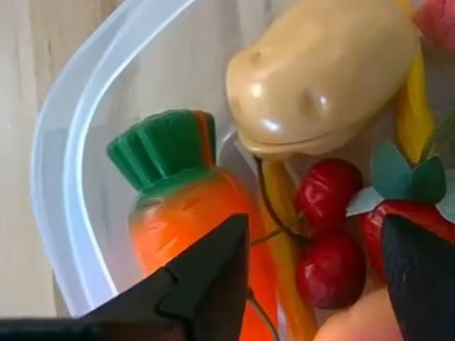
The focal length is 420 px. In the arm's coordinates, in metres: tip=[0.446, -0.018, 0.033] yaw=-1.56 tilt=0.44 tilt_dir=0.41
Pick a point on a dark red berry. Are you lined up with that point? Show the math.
Dark red berry: pixel (332, 260)
Spot straight below the gripper: (330, 227)
Offset right in the picture ≈ 0.001 m
Offset up in the picture ≈ -0.009 m
Picture right, in the arm's axes = (cos(yaw), sin(yaw)) = (cos(-1.56), sin(-1.56)) = (0.011, -1.000)
Picture up, in the arm's axes = (-sin(yaw), cos(yaw)) = (1.000, 0.011)
Move = offset right · picture right + offset up · picture up = 0.001 · (0.011, -1.000) + (-0.009) · (1.000, 0.011) = (-0.009, -0.001) m
Goal = tip + move = (0.446, -0.018) + (-0.009, -0.001) = (0.437, -0.019) m
Distance to move = √((-0.009)² + (-0.001)²) = 0.009 m
Lined up (within 0.02 m)? 0.009 < 0.02, so yes
